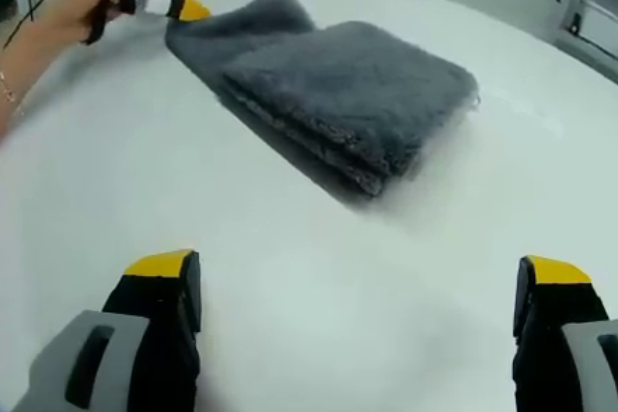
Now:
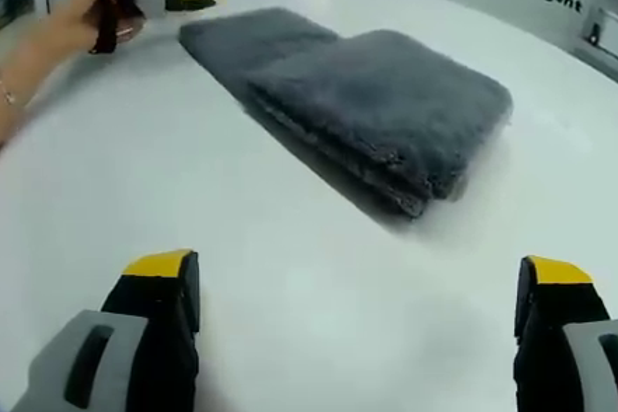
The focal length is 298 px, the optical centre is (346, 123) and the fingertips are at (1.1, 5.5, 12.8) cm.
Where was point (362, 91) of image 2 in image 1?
[326, 79]
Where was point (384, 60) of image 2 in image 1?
[350, 50]
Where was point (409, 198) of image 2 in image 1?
[368, 176]
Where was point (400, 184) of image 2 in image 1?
[358, 163]
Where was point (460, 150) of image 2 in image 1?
[417, 131]
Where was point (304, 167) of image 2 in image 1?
[277, 155]
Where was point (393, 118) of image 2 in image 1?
[354, 103]
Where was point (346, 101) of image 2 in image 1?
[311, 88]
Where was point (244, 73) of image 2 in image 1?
[219, 66]
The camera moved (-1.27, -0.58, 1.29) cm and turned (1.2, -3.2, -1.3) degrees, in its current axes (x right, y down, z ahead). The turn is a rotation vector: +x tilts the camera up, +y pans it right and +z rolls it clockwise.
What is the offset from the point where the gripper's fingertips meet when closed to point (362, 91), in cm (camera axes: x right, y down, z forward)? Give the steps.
In image 1: (326, 79)
Lens distortion: small
Without the rotation = (326, 79) rotated by (-1.2, 3.2, 1.3) degrees = (344, 85)
Parallax in x = 344 - 362 = -18 px
Pixels from centre = 344 - 346 = -2 px
Depth = (focal length * move right - pixels from centre * move ahead) / parallax = (298 * (-1.27) - (-2) * 1.29) / (-18) = (-378.46 - (-2.58)) / (-18) = -375.88 / (-18) = 20.9 cm
Right of the camera = (x - centre x) * depth / focal length = (362 - 346) * 20.9 / 298 = 1.1 cm
Down from the camera = (y - centre y) * depth / focal length = (91 - 123) * 20.9 / 298 = -2.2 cm
From the fingertips = (right, down, depth) - fingertips = (1.1, -2.2, 20.9) - (1.1, 5.5, 12.8) = (0.0, -7.7, 8.1) cm
If I closed now, would that point be between the fingertips? no
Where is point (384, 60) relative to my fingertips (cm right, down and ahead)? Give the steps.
In image 1: (350, 50)
Lens distortion: small
Without the rotation = (350, 50) rotated by (-1.2, 3.2, 1.3) degrees = (368, 57)
Parallax in x = 368 - 384 = -16 px
Pixels from centre = 368 - 346 = 22 px
Depth = (focal length * move right - pixels from centre * move ahead) / parallax = (298 * (-1.27) - 22 * 1.29) / (-16) = (-378.46 - 28.38) / (-16) = -406.84 / (-16) = 25.4 cm
Right of the camera = (x - centre x) * depth / focal length = (384 - 346) * 25.4 / 298 = 3.2 cm
Down from the camera = (y - centre y) * depth / focal length = (60 - 123) * 25.4 / 298 = -5.4 cm
From the fingertips = (right, down, depth) - fingertips = (3.2, -5.4, 25.4) - (1.1, 5.5, 12.8) = (2.1, -10.9, 12.6) cm
If I closed now, would that point be between the fingertips? no
